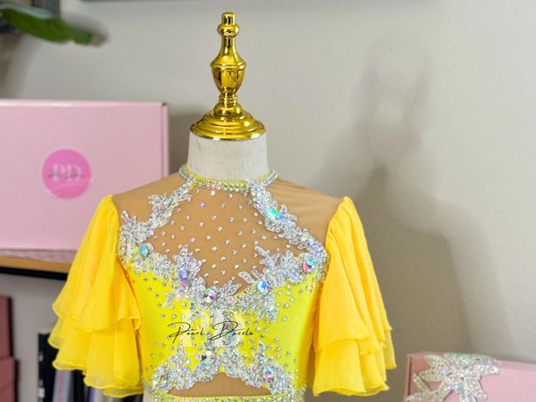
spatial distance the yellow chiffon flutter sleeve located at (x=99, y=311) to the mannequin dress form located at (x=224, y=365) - 0.17 metres
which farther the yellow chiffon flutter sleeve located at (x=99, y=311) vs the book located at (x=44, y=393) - the book
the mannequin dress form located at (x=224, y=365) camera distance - 1.77 metres
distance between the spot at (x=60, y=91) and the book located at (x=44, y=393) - 0.50 metres
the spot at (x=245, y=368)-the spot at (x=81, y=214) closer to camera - the spot at (x=245, y=368)
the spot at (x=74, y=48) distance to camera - 2.38 metres
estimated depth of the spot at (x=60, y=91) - 2.41 metres
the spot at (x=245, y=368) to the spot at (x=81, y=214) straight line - 0.49 metres
